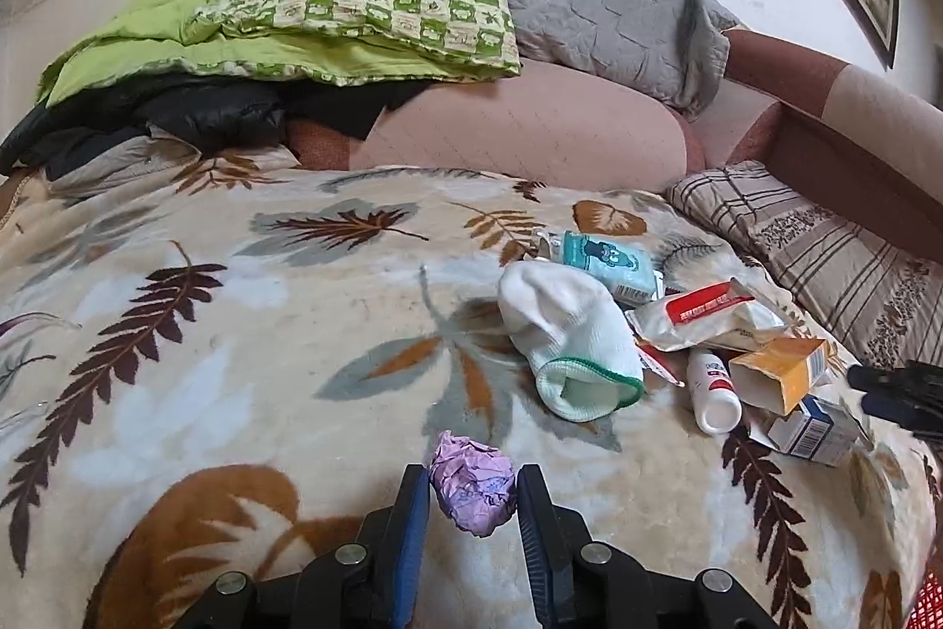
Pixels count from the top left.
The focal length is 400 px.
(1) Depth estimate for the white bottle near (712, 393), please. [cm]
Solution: About 20.7 cm from the camera.
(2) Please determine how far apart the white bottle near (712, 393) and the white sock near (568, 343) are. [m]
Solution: 0.094 m
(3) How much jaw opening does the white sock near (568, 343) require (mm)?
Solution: 60 mm
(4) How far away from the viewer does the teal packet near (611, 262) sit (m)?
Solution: 0.283 m.
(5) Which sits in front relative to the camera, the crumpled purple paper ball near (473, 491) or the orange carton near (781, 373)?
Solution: The crumpled purple paper ball is closest.
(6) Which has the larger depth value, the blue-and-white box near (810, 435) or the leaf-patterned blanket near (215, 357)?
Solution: The blue-and-white box is the more distant one.
